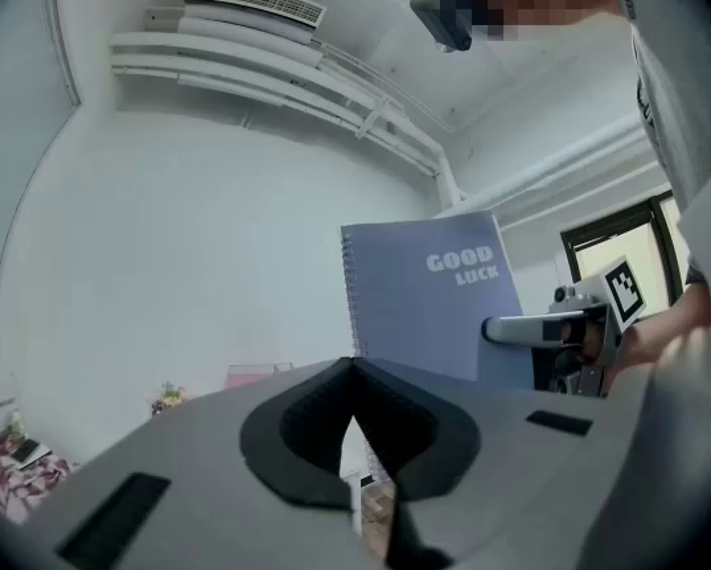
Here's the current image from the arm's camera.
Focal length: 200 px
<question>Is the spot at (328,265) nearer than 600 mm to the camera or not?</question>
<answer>no</answer>
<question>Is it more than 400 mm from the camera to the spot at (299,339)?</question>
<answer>yes</answer>
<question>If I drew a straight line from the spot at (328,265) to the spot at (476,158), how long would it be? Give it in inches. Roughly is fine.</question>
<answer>68 in</answer>
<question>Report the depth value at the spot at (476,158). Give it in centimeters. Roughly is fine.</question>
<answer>152 cm</answer>
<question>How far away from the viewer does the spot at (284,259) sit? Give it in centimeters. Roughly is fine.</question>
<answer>112 cm</answer>
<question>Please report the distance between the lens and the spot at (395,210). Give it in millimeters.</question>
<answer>1753 mm</answer>
